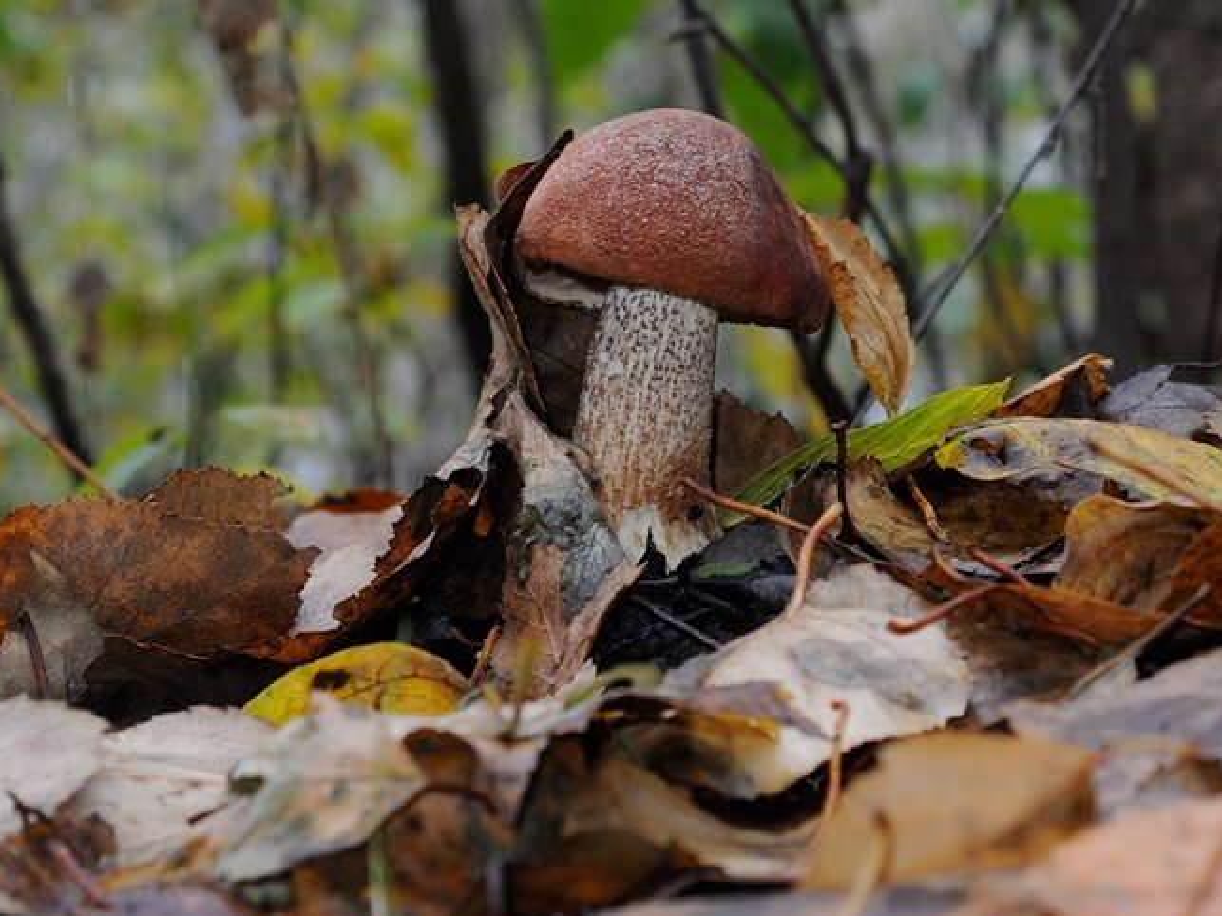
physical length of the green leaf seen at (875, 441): 7 centimetres
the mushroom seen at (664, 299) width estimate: 7 centimetres
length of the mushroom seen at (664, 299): 11 centimetres
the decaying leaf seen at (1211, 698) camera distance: 34 centimetres
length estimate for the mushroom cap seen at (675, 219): 7 centimetres
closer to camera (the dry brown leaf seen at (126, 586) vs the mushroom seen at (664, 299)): The dry brown leaf
